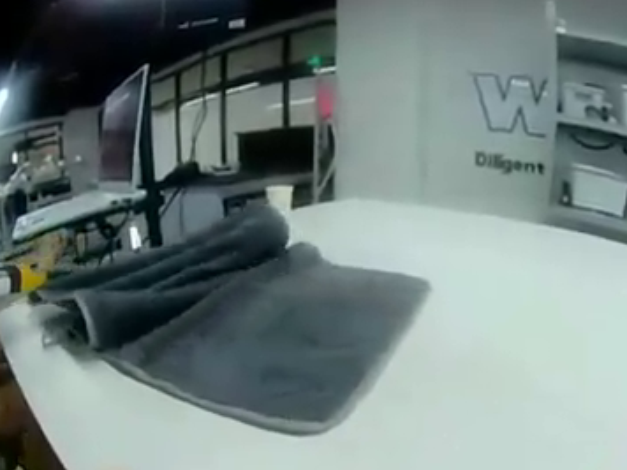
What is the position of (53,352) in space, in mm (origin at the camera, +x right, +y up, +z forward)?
(-304, -113, 338)

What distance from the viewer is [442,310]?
1.343 ft

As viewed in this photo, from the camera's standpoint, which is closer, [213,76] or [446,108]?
[446,108]

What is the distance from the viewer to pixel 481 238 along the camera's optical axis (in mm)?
776

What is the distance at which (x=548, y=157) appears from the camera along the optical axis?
5.837 ft

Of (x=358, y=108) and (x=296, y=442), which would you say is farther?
(x=358, y=108)

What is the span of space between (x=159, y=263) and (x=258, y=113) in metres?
3.95

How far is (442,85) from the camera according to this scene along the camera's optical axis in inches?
103.49

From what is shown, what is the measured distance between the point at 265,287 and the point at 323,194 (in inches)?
105.44

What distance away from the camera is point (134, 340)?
34.5 centimetres

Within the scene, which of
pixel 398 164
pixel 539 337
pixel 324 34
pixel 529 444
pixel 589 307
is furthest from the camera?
pixel 324 34

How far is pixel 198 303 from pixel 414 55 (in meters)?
2.80

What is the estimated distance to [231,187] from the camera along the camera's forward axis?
7.916 ft

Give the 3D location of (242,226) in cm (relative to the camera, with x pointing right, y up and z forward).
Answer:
(-9.8, 1.4, 51.1)

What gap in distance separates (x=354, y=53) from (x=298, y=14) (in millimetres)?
1198

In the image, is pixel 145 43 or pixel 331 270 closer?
pixel 331 270

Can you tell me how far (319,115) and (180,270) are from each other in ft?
8.57

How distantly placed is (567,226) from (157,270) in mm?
2607

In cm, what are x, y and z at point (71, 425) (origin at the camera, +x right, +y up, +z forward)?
(-20.2, -13.7, 22.5)

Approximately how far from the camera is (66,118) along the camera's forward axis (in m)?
4.64

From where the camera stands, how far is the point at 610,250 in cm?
73.7

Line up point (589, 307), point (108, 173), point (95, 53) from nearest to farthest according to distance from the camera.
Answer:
point (589, 307) < point (108, 173) < point (95, 53)

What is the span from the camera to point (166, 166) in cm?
527.8
